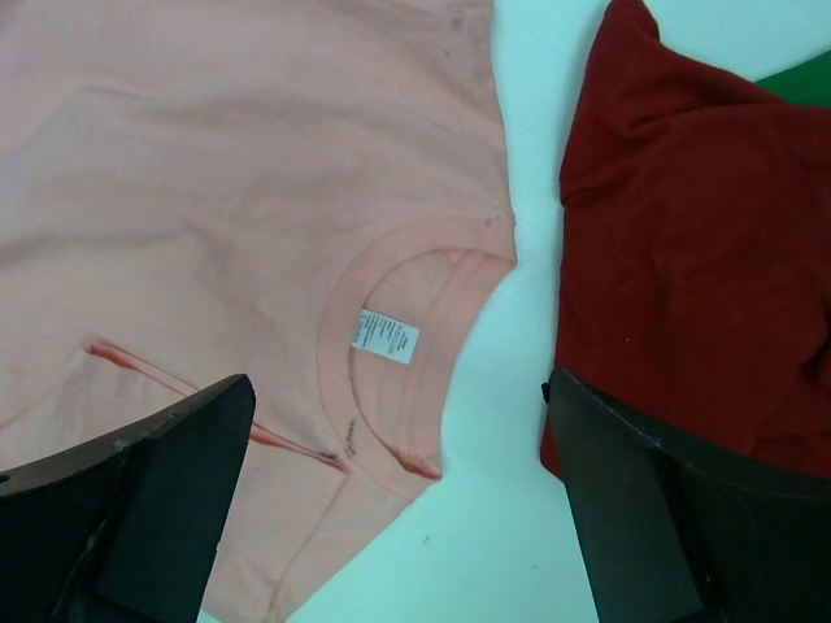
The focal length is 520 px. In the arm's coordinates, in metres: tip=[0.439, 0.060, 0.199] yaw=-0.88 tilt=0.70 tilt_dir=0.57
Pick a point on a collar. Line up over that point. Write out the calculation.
Collar: pixel (335, 377)
Going straight down, the gripper lands at: (383, 299)
Error right in the image ≈ -0.030 m
Error up in the image ≈ -0.048 m
Image right, in the arm's axes = (cos(yaw), sin(yaw)) = (cos(-0.88), sin(-0.88)) = (0.637, -0.771)
Image up, in the arm's axes = (-sin(yaw), cos(yaw)) = (0.771, 0.637)
Move = error right * image right + error up * image up = -0.030 * (0.637, -0.771) + (-0.048) * (0.771, 0.637) = (-0.056, -0.007) m
Target = tip + move = (0.439, 0.060) + (-0.056, -0.007) = (0.383, 0.053) m
Length of the move = sqrt((-0.056)^2 + (-0.007)^2) = 0.056 m
Lined up before the move (within 0.02 m)? 0.056 >= 0.02, so no
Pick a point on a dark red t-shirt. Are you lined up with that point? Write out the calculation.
Dark red t-shirt: pixel (701, 260)
Going straight down, the gripper lands at: (383, 299)
Error right in the image ≈ 0.182 m
Error up in the image ≈ 0.022 m
Image right, in the arm's axes = (cos(yaw), sin(yaw)) = (cos(-0.88), sin(-0.88)) = (0.637, -0.771)
Image up, in the arm's axes = (-sin(yaw), cos(yaw)) = (0.771, 0.637)
Move = error right * image right + error up * image up = 0.182 * (0.637, -0.771) + 0.022 * (0.771, 0.637) = (0.133, -0.126) m
Target = tip + move = (0.439, 0.060) + (0.133, -0.126) = (0.572, -0.066) m
Length of the move = sqrt(0.133^2 + (-0.126)^2) = 0.183 m
Lined up (within 0.02 m)? 0.183 >= 0.02, so no
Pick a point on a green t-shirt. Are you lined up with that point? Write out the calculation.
Green t-shirt: pixel (795, 78)
Going straight down, the gripper lands at: (383, 299)
Error right in the image ≈ 0.245 m
Error up in the image ≈ 0.126 m
Image right, in the arm's axes = (cos(yaw), sin(yaw)) = (cos(-0.88), sin(-0.88)) = (0.637, -0.771)
Image up, in the arm's axes = (-sin(yaw), cos(yaw)) = (0.771, 0.637)
Move = error right * image right + error up * image up = 0.245 * (0.637, -0.771) + 0.126 * (0.771, 0.637) = (0.253, -0.109) m
Target = tip + move = (0.439, 0.060) + (0.253, -0.109) = (0.692, -0.049) m
Length of the move = sqrt(0.253^2 + (-0.109)^2) = 0.275 m
Lined up (within 0.02 m)? 0.275 >= 0.02, so no
